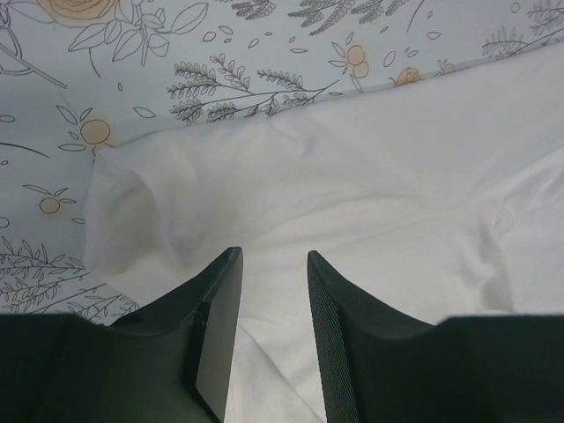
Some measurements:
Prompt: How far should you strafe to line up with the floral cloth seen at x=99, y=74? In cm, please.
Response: Left: 7.8 centimetres.

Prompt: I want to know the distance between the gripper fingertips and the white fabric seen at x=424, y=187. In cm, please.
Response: About 13.2 centimetres.

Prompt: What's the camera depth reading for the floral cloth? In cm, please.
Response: About 15.3 centimetres.

